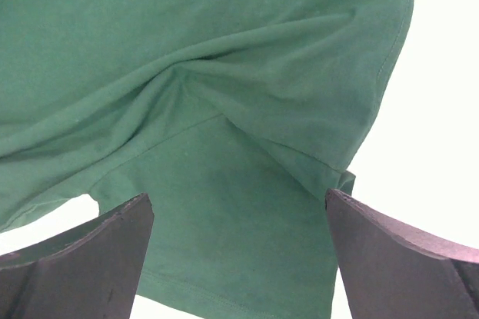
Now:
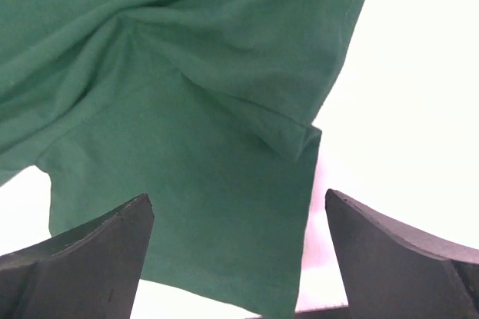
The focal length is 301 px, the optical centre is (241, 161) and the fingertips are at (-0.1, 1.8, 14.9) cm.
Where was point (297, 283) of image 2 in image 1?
out of view
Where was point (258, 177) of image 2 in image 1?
[293, 216]
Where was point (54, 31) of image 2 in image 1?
[117, 77]
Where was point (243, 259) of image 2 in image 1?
[274, 295]
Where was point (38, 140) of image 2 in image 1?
[93, 171]
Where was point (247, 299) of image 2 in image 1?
out of view
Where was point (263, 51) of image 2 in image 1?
[302, 101]
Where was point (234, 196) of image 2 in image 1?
[269, 233]
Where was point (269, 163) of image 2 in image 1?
[304, 204]
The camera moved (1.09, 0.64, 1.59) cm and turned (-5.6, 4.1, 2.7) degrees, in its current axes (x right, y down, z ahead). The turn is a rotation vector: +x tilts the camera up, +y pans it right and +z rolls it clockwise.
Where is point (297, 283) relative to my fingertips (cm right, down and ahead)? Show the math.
Same point in image 1: out of view, so can't triangulate
Depth ≈ 20.8 cm
Right of the camera = (x - centre x) × depth / focal length = (297 - 241) × 20.8 / 301 = 3.9 cm
Down from the camera = (y - centre y) × depth / focal length = (283 - 161) × 20.8 / 301 = 8.4 cm
Offset = (right, down, depth) - fingertips = (3.9, 8.4, 20.8) - (-0.1, 1.8, 14.9) = (4.0, 6.6, 5.9) cm
Between the fingers? no
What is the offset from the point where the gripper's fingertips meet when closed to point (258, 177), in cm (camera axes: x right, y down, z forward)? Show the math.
Same point in image 1: (293, 216)
Lens distortion: small
Without the rotation = (293, 216) rotated by (5.6, -4.1, -2.7) degrees = (272, 184)
Parallax in x = 272 - 258 = 14 px
Pixels from centre = 272 - 241 = 31 px
Depth = (focal length × move right - pixels from centre × move ahead) / parallax = (301 × 1.09 - 31 × 1.59) / 14 = (328.09 - 49.29) / 14 = 278.8 / 14 = 19.9 cm
Right of the camera = (x - centre x) × depth / focal length = (258 - 241) × 19.9 / 301 = 1.1 cm
Down from the camera = (y - centre y) × depth / focal length = (177 - 161) × 19.9 / 301 = 1.1 cm
Offset = (right, down, depth) - fingertips = (1.1, 1.1, 19.9) - (-0.1, 1.8, 14.9) = (1.2, -0.7, 5.0) cm
Between the fingers? no
